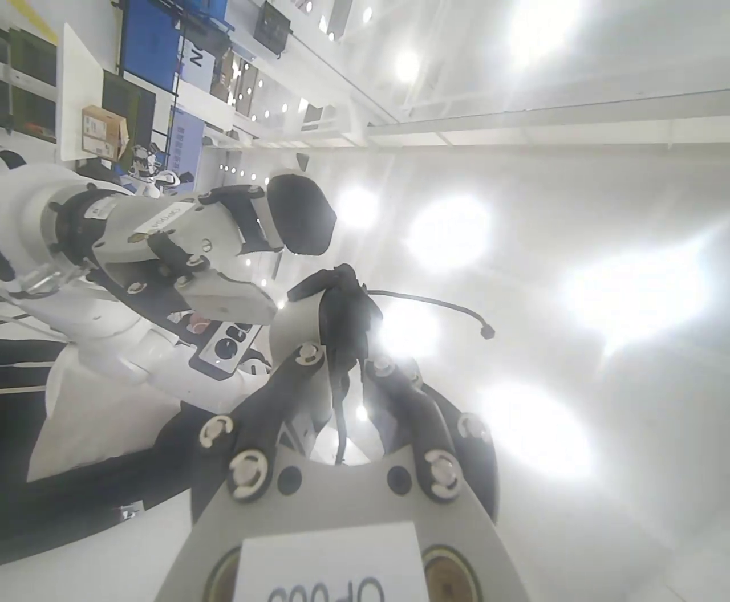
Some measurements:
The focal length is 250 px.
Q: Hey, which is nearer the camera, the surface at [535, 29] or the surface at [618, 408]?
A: surface at [618, 408]
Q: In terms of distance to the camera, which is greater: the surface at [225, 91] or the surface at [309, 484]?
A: surface at [225, 91]
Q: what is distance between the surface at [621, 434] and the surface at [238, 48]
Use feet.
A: 25
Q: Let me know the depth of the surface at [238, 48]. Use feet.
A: 14
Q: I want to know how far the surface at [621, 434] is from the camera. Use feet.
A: 8
